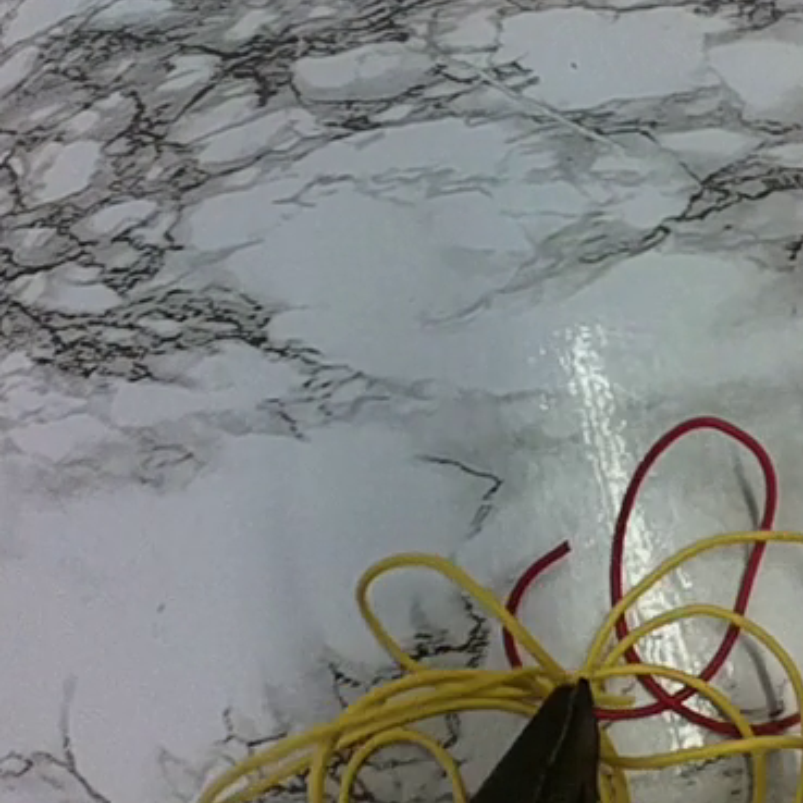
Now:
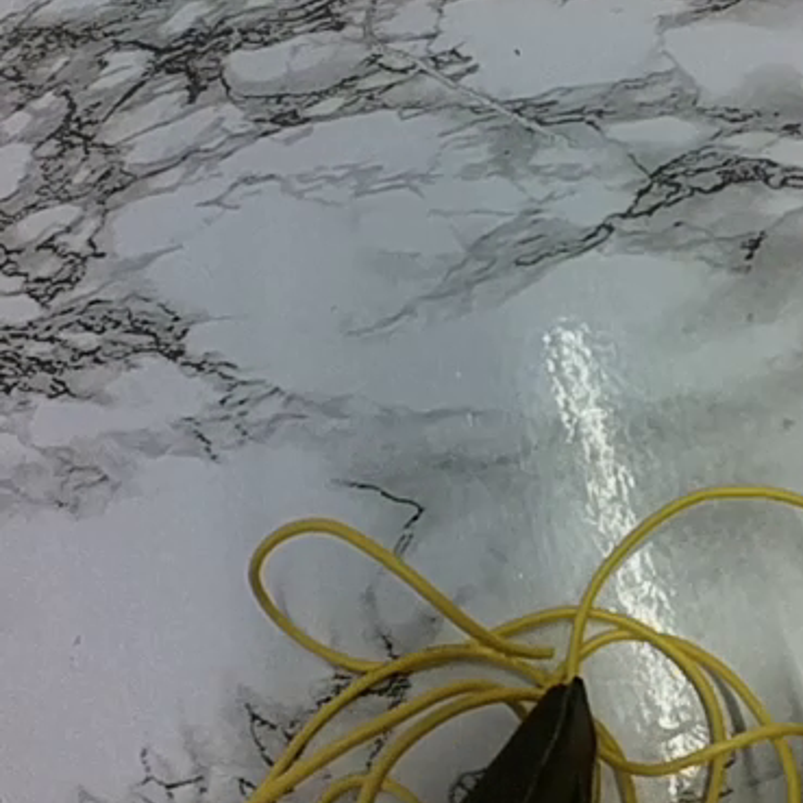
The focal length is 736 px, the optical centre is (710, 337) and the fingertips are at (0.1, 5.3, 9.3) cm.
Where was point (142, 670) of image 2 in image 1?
[227, 634]
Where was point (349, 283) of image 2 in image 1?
[425, 277]
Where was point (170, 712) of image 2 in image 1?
[253, 673]
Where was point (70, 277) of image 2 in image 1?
[148, 268]
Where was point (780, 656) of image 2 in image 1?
out of view
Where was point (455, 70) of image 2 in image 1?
[517, 82]
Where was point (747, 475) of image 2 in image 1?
[793, 452]
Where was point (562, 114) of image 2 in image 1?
[619, 124]
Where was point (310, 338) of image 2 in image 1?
[389, 327]
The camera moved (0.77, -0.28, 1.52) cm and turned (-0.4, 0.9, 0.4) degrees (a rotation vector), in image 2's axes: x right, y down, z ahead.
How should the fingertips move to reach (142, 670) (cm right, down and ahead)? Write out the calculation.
In image 1: (227, 634)
Lens distortion: too large to triangulate
Depth by eye ≈ 9.2 cm
Right of the camera ≈ -9.8 cm
Down from the camera ≈ 5.8 cm
From the fingertips = (right, down, depth) - fingertips = (-9.8, 5.8, 9.2) - (0.1, 5.3, 9.3) = (-9.9, 0.5, -0.1) cm
Would the fingertips close on that exact spot? no
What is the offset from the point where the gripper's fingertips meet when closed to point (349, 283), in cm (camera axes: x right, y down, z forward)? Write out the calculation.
In image 1: (425, 277)
Lens distortion: too large to triangulate
Depth by eye ≈ 13.2 cm
Right of the camera ≈ -7.1 cm
Down from the camera ≈ -1.0 cm
From the fingertips = (right, down, depth) - fingertips = (-7.1, -1.0, 13.2) - (0.1, 5.3, 9.3) = (-7.2, -6.3, 3.9) cm
Would the fingertips close on that exact spot? no
